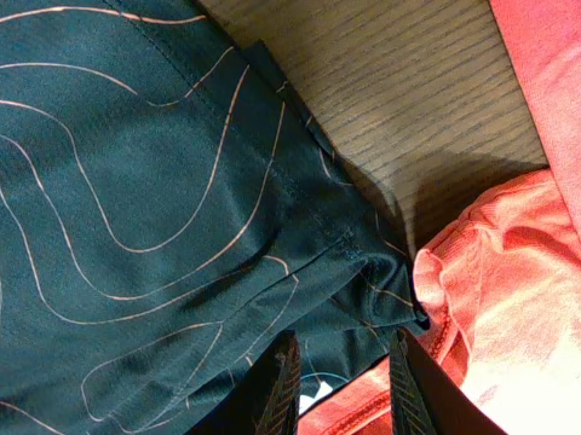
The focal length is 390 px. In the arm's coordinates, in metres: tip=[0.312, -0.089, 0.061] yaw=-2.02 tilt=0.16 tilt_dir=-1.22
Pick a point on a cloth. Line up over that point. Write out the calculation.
Cloth: at (172, 233)
Where the gripper would land: (325, 259)
Offset right in the image ~ -0.059 m
Offset up in the image ~ 0.009 m
Image right, in the arm's axes = (cos(yaw), sin(yaw)) = (cos(-2.02), sin(-2.02)) = (-0.434, -0.901)
Image up, in the arm's axes = (-sin(yaw), cos(yaw)) = (0.901, -0.434)
Move = offset right * image right + offset up * image up = -0.059 * (-0.434, -0.901) + 0.009 * (0.901, -0.434) = (0.034, 0.049) m
New position = tip + move = (0.312, -0.089) + (0.034, 0.049) = (0.346, -0.040) m
Distance to move = sqrt(0.034**2 + 0.049**2) = 0.060 m
Lined up before the move (within 0.02 m)? 0.060 >= 0.02, so no
